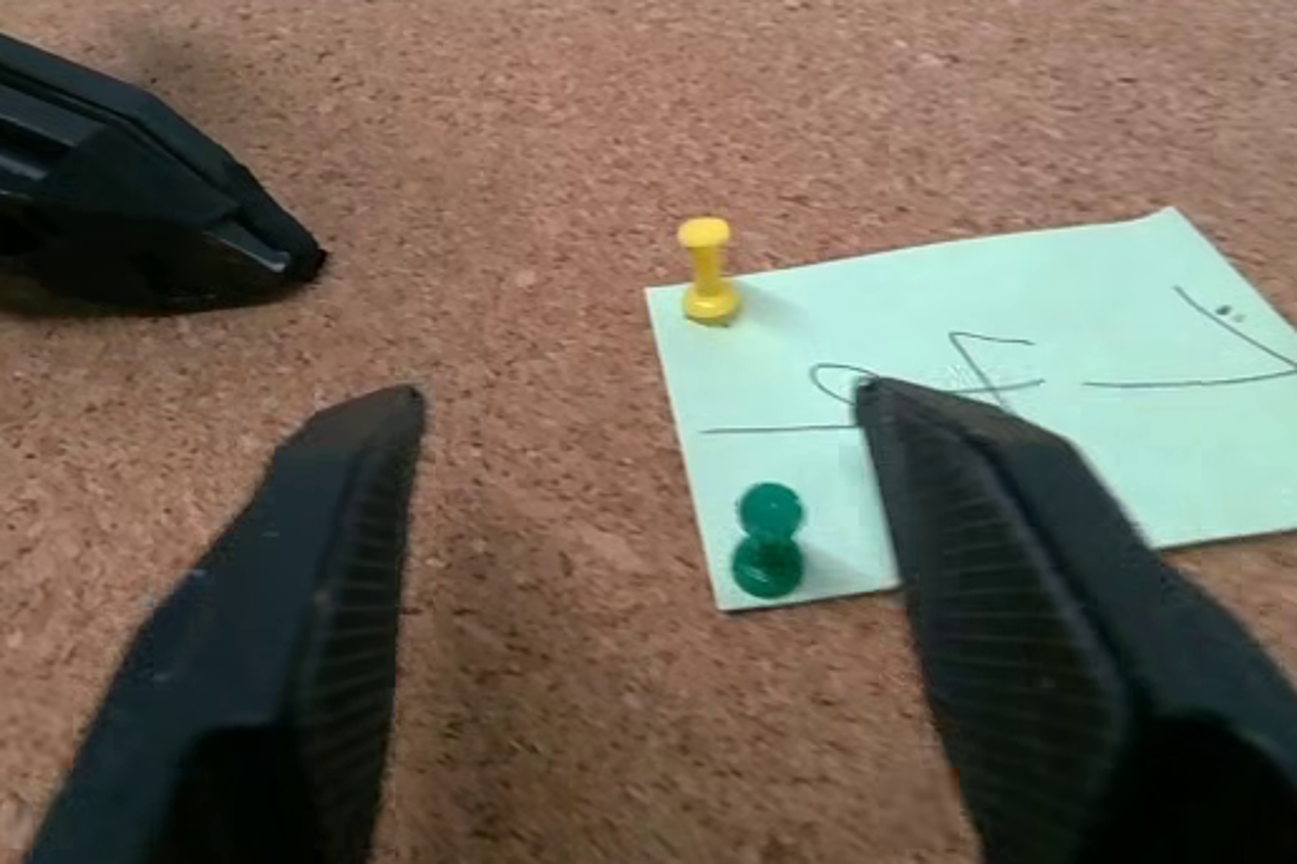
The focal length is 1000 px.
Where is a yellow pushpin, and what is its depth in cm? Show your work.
Location: (706, 268)
Edges: (705, 216), (713, 324)
Size in pixels = √((713 − 705)² + (324 − 216)²) = 108 px
Real size ≈ 1.5 cm
Distance from the camera = focal length × real size / size in pixels = 1000 × 1.5 / 108 = 13.9 cm
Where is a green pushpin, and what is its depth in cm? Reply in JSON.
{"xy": [766, 542], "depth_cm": 10.1}
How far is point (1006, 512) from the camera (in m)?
0.077
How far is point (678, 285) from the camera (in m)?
0.141
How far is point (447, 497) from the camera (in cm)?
12.1
